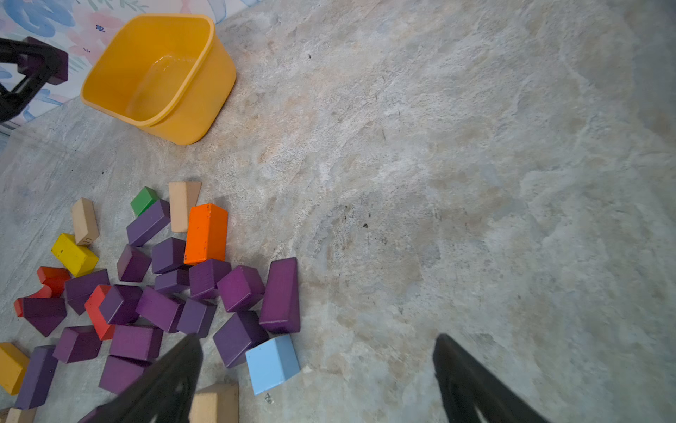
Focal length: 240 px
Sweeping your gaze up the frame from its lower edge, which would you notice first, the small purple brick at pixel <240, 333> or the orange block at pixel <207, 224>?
the small purple brick
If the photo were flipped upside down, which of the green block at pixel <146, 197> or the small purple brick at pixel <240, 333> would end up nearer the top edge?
the small purple brick
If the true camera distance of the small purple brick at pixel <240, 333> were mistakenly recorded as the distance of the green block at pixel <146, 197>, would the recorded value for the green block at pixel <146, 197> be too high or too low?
too low
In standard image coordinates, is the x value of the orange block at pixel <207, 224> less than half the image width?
yes
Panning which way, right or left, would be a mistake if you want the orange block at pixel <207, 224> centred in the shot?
right
